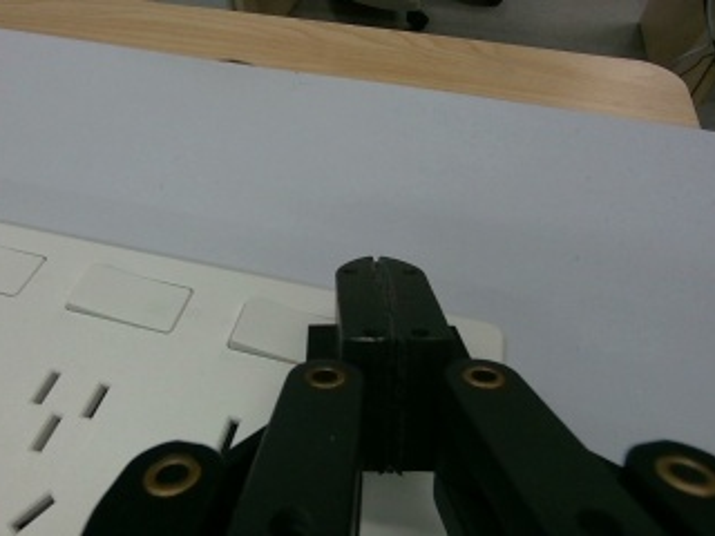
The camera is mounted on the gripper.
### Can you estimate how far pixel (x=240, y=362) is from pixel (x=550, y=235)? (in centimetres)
11.6 cm.

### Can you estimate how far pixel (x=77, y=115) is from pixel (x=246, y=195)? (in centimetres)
9.9 cm.

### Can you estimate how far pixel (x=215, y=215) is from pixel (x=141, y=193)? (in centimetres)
3.3 cm.

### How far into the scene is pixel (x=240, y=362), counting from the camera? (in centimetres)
11.0 cm.

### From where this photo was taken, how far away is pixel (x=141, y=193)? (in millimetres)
180 mm.

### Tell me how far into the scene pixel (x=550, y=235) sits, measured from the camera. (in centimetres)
17.1 cm.

